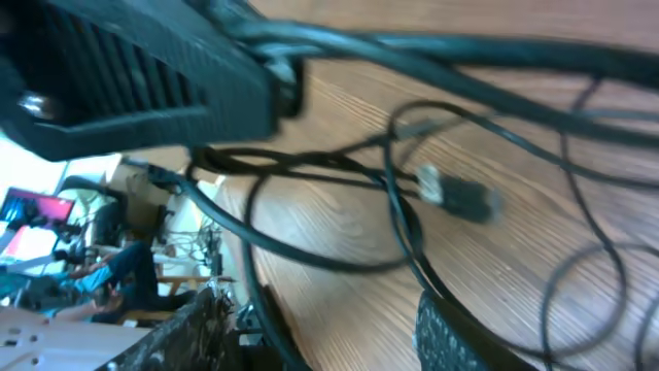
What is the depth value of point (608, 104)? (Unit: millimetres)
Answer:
306 mm
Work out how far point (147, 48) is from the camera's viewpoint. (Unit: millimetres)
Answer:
65 mm
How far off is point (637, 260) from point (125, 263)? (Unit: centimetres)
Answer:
197.6 cm
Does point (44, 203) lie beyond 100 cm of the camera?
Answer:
yep
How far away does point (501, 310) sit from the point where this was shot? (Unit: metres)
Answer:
0.317 m
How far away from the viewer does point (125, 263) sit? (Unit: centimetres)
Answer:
171.7 cm
